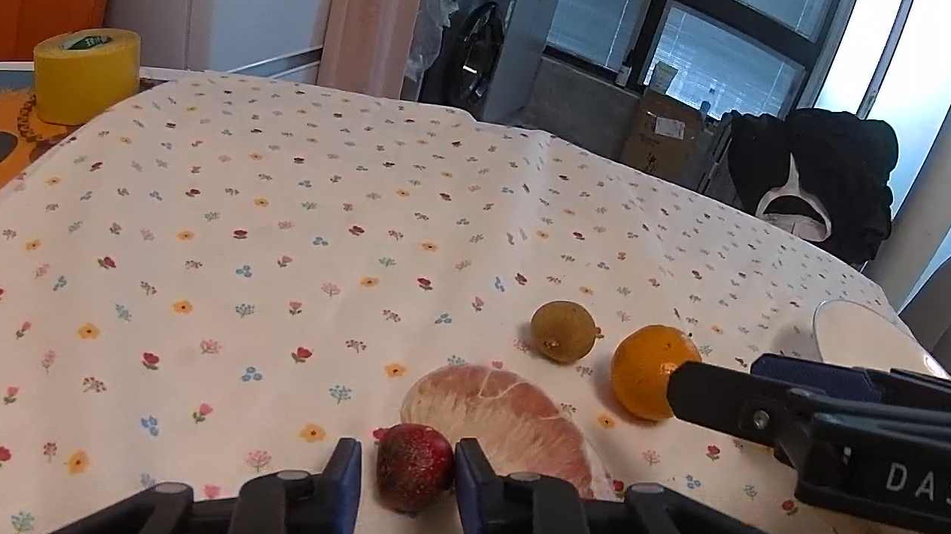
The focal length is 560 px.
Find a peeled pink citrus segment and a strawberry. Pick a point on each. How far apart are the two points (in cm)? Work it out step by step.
Peeled pink citrus segment: at (522, 432), depth ~ 17.9 cm
Strawberry: at (414, 466), depth ~ 15.4 cm
Difference across the image ~ 3.6 cm
Depth difference = 17.9 - 15.4 = 2.5 cm
Total distance = sqrt(difference across the image**2 + depth difference**2) = sqrt(3.6**2 + 2.5**2) = 4.4 cm
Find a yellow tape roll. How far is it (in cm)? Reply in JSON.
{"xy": [84, 73], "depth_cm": 29.8}
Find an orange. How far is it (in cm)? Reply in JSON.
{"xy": [648, 354], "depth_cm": 20.8}
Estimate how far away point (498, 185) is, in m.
0.334
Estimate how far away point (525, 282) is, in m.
0.277
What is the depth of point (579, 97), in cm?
250.0
